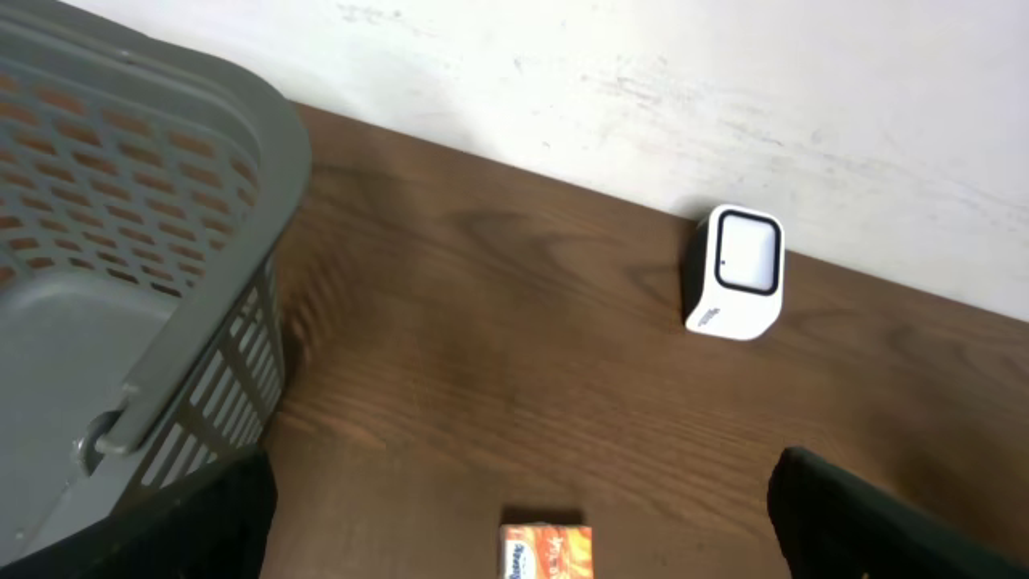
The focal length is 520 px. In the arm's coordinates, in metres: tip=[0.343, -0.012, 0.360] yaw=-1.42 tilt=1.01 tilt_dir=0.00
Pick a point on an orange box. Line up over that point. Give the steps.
Orange box: pixel (549, 552)
Where the gripper would land: (404, 569)
Gap right in the picture ~ 0.108 m
Gap up in the picture ~ 0.012 m
Picture right, in the arm's axes = (cos(yaw), sin(yaw)) = (cos(-1.42), sin(-1.42)) = (0.150, -0.989)
Picture up, in the arm's axes = (-sin(yaw), cos(yaw)) = (0.989, 0.150)
Move = gap right * picture right + gap up * picture up = 0.108 * (0.150, -0.989) + 0.012 * (0.989, 0.150) = (0.028, -0.105) m
New position = tip + move = (0.343, -0.012) + (0.028, -0.105) = (0.371, -0.117) m
Length of the move = sqrt(0.028**2 + (-0.105)**2) = 0.109 m
Lined up before moving (within 0.02 m)? 0.109 >= 0.02, so no
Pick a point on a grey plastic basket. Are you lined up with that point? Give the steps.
Grey plastic basket: pixel (155, 151)
Where the gripper would land: (404, 569)
Gap right in the picture ~ -0.184 m
Gap up in the picture ~ 0.210 m
Picture right, in the arm's axes = (cos(yaw), sin(yaw)) = (cos(-1.42), sin(-1.42)) = (0.150, -0.989)
Picture up, in the arm's axes = (-sin(yaw), cos(yaw)) = (0.989, 0.150)
Move = gap right * picture right + gap up * picture up = -0.184 * (0.150, -0.989) + 0.210 * (0.989, 0.150) = (0.180, 0.213) m
New position = tip + move = (0.343, -0.012) + (0.180, 0.213) = (0.523, 0.201) m
Length of the move = sqrt(0.180**2 + 0.213**2) = 0.279 m
Lined up (within 0.02 m)? 0.279 >= 0.02, so no
